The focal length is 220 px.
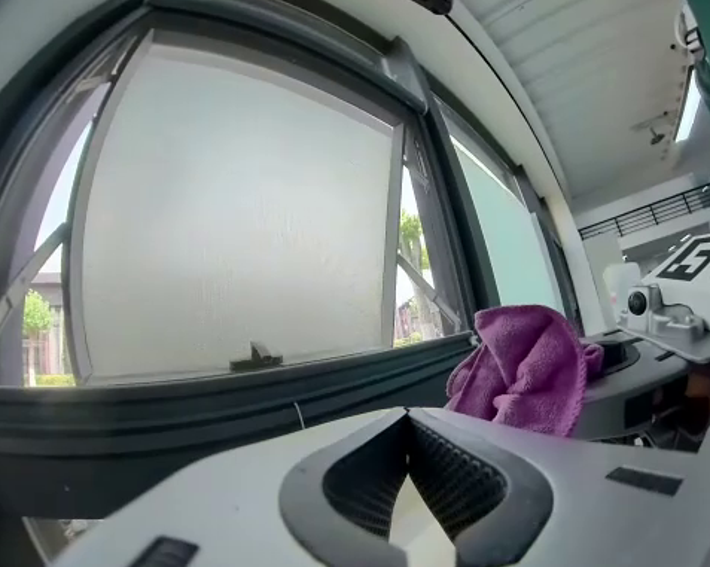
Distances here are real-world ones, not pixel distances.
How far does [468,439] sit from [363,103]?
75.1cm

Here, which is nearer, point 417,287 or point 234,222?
point 234,222

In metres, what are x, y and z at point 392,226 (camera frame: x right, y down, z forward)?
(0.095, -0.151, 0.583)

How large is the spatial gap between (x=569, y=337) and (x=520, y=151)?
223.0 centimetres

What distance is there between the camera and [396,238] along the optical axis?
0.58m

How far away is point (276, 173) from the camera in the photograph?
0.46 m

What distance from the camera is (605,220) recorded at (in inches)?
76.78

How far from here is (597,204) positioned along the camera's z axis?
2029mm

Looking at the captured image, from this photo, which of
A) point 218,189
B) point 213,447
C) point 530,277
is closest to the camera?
point 213,447

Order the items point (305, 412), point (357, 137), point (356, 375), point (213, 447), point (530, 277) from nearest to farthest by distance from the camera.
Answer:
point (213, 447) → point (305, 412) → point (356, 375) → point (357, 137) → point (530, 277)

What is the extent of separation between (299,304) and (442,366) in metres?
0.29

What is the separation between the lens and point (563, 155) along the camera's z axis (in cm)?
163.7

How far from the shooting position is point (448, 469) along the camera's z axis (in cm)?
6.2

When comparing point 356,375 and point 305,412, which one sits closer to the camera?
point 305,412

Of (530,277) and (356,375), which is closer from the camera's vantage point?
(356,375)

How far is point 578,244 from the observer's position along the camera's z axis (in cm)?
176.9

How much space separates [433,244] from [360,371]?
402 millimetres

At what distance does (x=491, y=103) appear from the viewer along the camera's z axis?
1.09 meters

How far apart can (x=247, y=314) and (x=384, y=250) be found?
0.35m

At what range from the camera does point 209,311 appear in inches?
13.84

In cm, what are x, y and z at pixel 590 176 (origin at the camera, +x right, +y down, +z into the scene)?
(298.8, -153.6, 182.7)

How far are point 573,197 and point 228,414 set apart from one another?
422.1 centimetres

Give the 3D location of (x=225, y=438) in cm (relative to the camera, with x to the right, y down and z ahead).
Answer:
(-12.8, 14.0, 17.7)
